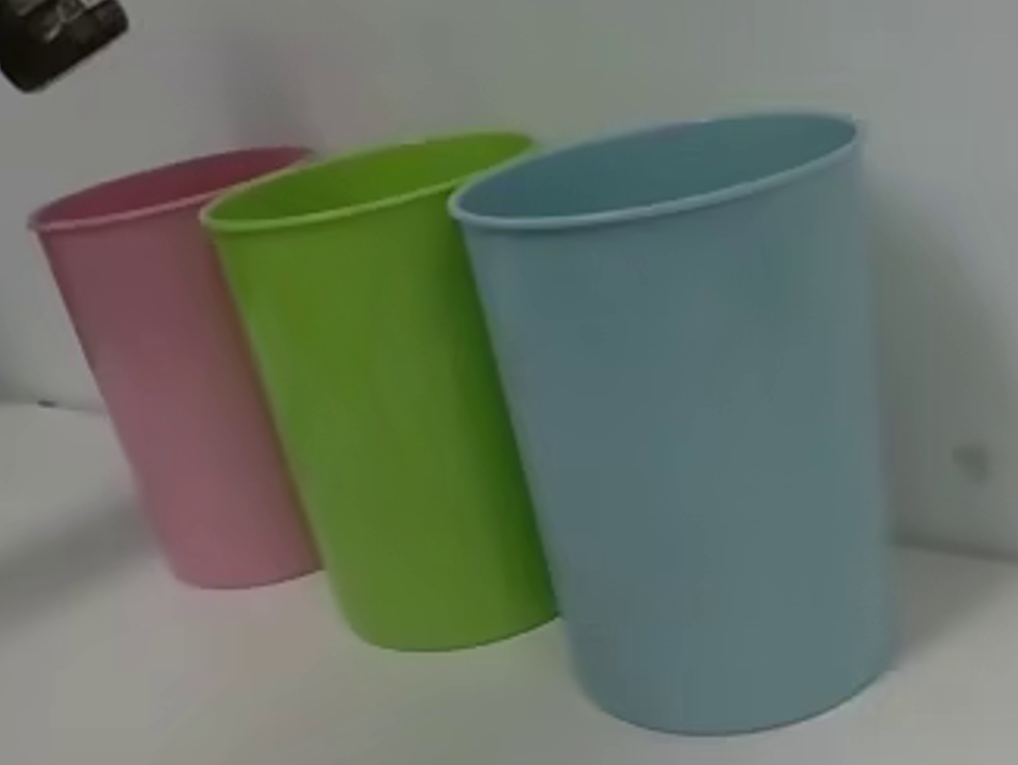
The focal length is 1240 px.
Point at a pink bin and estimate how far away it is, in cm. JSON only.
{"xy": [139, 277], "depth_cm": 63.6}
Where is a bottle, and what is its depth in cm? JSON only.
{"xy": [36, 1], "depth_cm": 50.8}
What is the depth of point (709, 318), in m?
0.426
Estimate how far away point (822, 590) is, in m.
0.493
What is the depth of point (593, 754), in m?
0.517
